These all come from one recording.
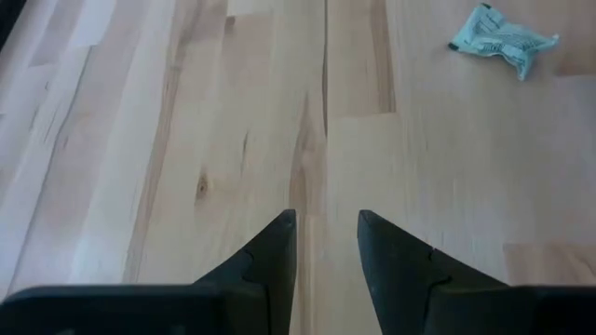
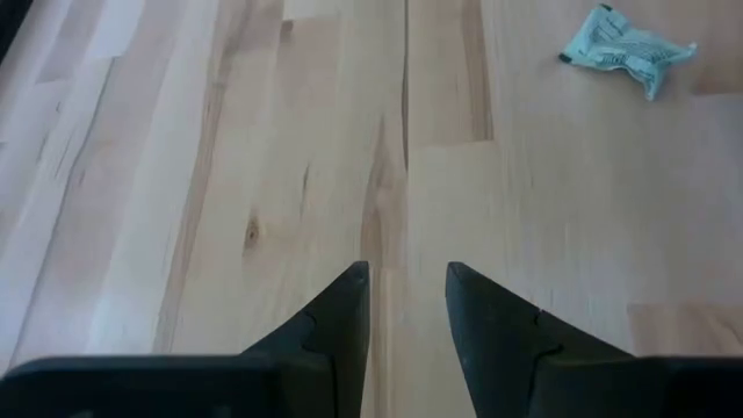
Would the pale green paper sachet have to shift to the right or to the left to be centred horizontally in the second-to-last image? left
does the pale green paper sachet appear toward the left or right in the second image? right
